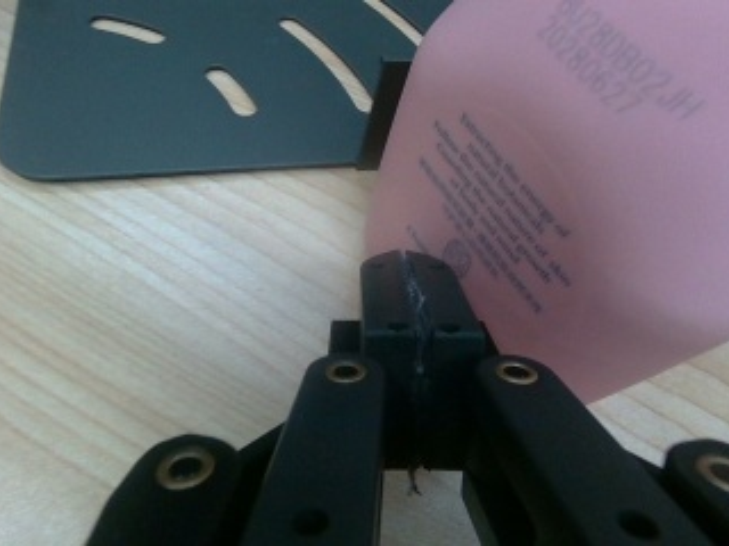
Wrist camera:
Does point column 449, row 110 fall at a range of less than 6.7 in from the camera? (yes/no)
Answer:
yes
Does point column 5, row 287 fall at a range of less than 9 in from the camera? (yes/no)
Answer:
yes
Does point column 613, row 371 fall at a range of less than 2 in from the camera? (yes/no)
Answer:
no
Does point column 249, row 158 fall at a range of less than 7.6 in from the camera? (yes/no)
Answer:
yes
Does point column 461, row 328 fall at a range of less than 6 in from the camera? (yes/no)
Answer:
yes
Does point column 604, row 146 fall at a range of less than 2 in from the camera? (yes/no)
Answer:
no
